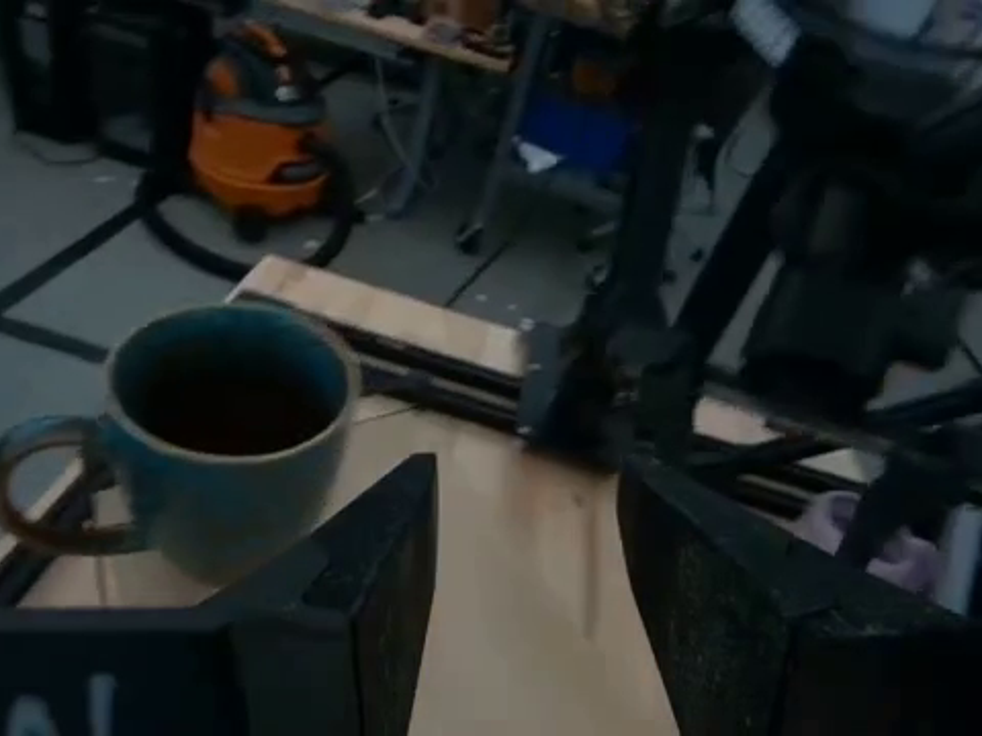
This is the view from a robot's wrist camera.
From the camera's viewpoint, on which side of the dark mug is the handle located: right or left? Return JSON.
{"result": "left"}
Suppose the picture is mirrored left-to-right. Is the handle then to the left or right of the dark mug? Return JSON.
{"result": "right"}
